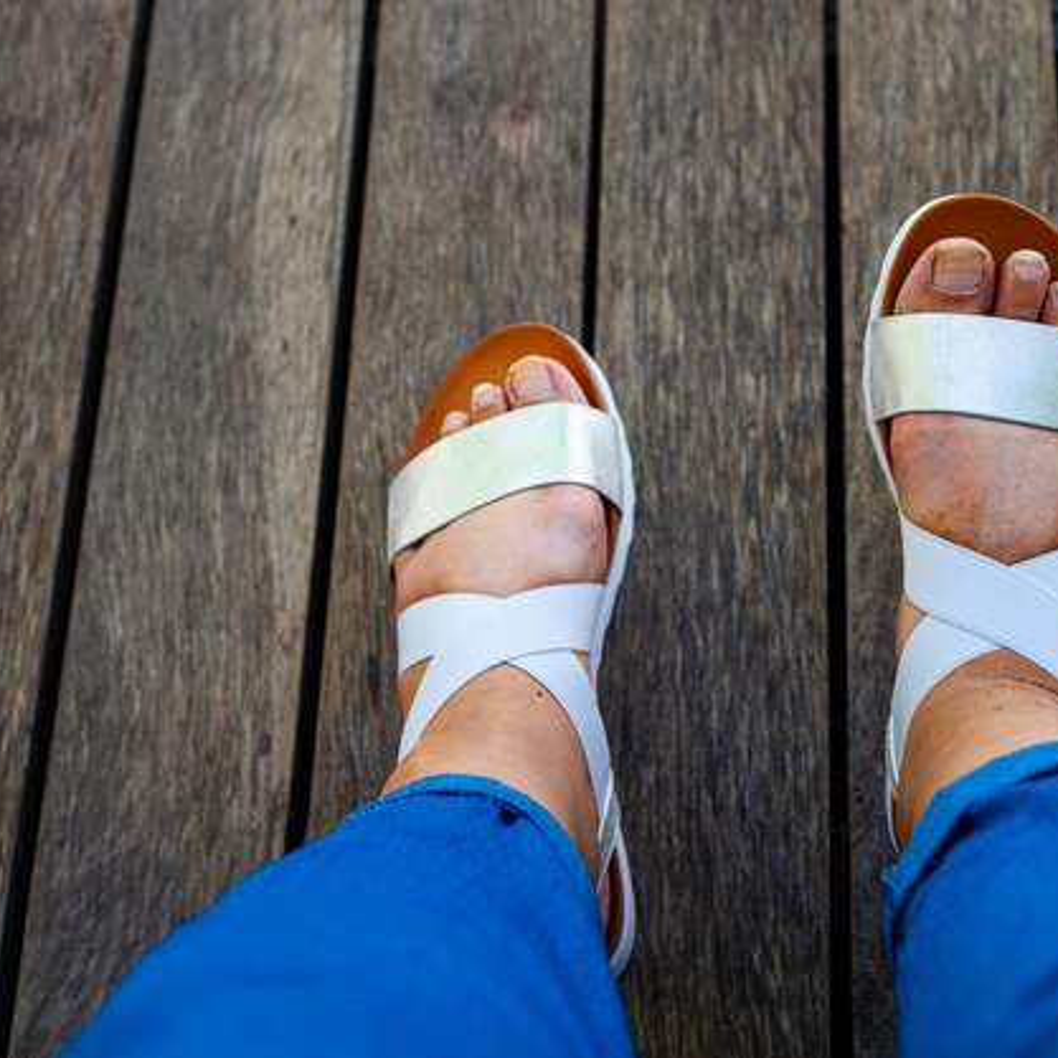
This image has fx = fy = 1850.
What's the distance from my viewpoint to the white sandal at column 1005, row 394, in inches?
24.6 in
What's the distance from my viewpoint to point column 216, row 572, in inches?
25.0 in
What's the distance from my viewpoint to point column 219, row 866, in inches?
24.1 in
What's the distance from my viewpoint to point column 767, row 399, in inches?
25.1 in
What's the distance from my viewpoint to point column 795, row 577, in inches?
24.7 in
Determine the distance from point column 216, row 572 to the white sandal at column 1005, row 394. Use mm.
276 mm
